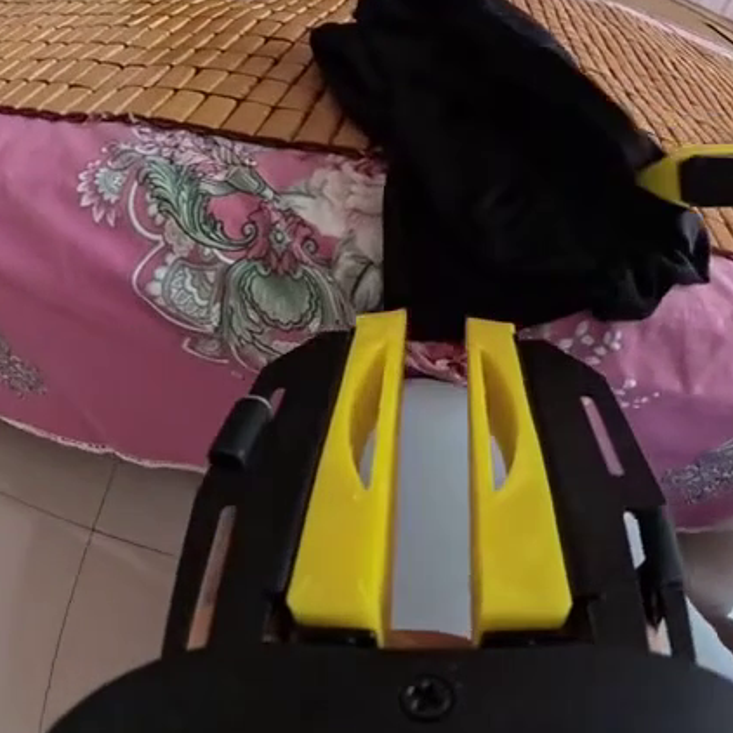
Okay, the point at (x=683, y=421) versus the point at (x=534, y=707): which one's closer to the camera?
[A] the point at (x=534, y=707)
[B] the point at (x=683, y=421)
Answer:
A
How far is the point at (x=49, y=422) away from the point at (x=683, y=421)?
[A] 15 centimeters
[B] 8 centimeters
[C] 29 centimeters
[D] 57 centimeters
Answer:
D
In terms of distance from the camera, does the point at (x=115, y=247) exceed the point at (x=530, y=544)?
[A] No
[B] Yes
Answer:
B
